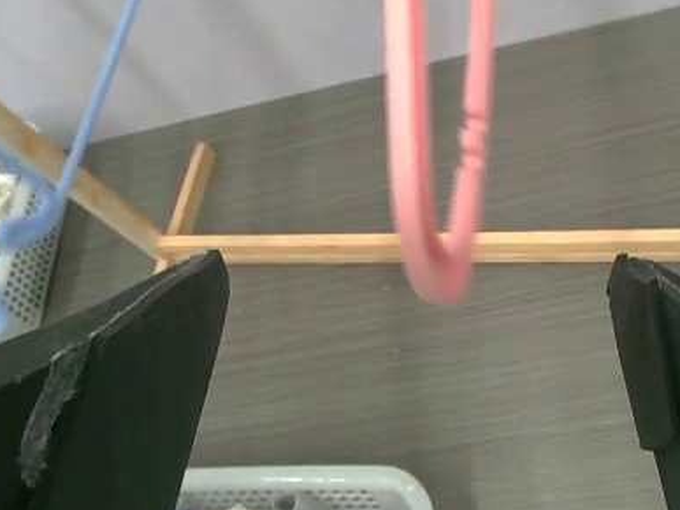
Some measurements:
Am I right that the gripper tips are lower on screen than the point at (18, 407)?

Nope

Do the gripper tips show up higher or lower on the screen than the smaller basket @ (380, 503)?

Higher

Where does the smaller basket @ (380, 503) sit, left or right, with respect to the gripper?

left

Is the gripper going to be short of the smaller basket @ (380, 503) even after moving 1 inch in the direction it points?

Yep

